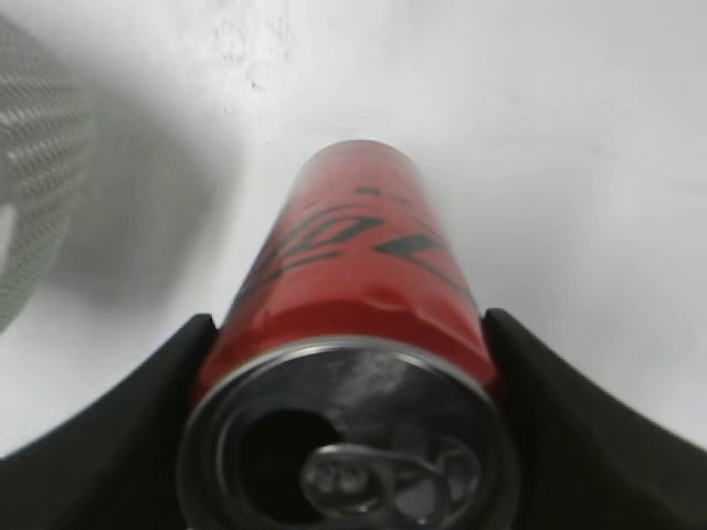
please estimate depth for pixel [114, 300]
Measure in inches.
Around 14.1in

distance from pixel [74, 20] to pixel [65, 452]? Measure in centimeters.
Around 34.9cm

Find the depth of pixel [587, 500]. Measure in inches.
Around 2.8in

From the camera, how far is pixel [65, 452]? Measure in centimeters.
Around 6.9cm

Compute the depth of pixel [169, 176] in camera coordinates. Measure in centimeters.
Around 35.1cm

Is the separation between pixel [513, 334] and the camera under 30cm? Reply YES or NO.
YES

